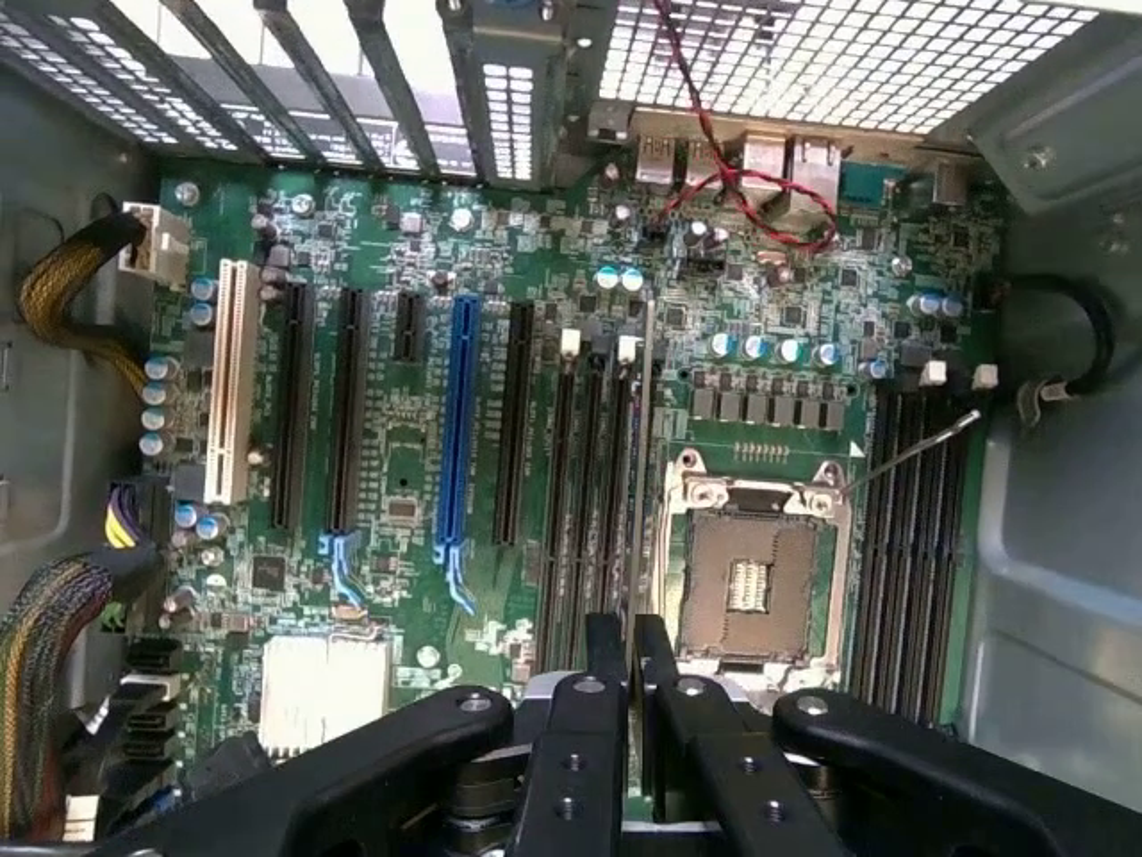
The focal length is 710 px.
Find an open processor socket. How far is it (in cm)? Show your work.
Location: (759, 563)
Edge pixels: (655, 563), (844, 579)
Size in pixels = sqrt((844 - 655)^2 + (579 - 563)^2) = 190 px
True size: about 7.5 cm
Depth = focal length * true size / size in pixels = 710 * 7.5 / 190 = 28.0 cm
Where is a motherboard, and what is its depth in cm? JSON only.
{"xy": [395, 591], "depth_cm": 26.6}
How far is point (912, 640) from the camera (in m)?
0.274
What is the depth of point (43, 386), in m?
0.216
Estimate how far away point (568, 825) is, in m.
0.073
